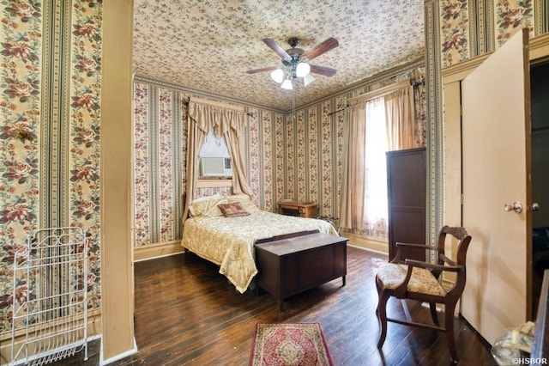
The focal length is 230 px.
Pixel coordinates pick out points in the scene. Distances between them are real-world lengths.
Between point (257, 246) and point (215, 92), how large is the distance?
3.19m

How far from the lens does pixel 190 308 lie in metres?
2.20

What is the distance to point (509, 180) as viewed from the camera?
1.41m

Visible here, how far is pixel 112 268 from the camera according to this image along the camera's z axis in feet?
5.02

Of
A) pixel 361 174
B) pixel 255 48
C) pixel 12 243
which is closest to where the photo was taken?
pixel 12 243

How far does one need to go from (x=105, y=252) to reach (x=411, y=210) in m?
2.95

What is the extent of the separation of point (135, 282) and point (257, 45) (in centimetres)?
328

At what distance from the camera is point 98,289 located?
1779mm

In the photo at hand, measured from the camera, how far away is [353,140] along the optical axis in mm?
4062

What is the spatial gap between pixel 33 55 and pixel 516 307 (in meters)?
3.48

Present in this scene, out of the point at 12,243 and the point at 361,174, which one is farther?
the point at 361,174

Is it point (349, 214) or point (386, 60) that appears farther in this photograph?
point (349, 214)

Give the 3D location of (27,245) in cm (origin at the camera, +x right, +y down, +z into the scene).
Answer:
(-165, 42, 153)

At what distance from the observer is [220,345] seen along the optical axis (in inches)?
65.9

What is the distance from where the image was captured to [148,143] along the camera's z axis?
12.2ft

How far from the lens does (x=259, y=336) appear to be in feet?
5.76

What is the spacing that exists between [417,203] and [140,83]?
4324 millimetres

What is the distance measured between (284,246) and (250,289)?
0.66m

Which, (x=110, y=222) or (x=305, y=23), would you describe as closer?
(x=110, y=222)

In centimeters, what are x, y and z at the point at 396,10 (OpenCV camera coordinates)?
(122, -172, 229)

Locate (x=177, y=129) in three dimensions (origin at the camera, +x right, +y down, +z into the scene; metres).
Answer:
(-1.68, -0.94, 4.00)

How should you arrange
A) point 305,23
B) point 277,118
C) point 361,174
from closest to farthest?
1. point 305,23
2. point 361,174
3. point 277,118

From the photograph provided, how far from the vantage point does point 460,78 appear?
6.34 feet
